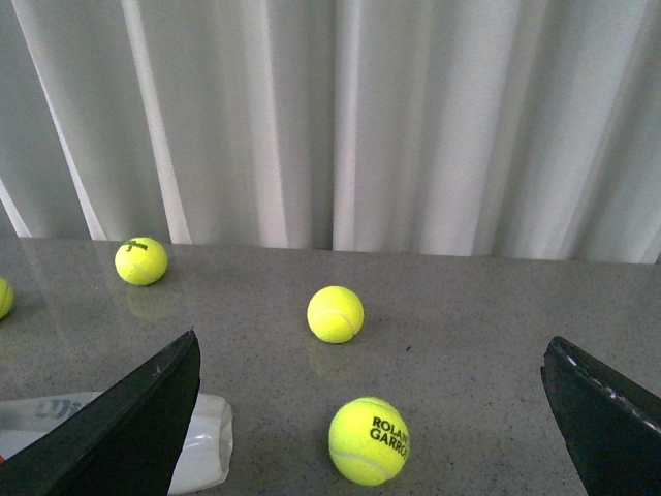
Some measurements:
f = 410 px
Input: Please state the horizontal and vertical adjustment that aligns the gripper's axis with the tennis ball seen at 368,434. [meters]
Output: right: 0.021 / down: 0.216
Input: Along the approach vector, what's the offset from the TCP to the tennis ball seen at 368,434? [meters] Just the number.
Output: 0.132
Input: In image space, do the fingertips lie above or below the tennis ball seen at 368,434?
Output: above
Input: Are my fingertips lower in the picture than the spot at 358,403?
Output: no
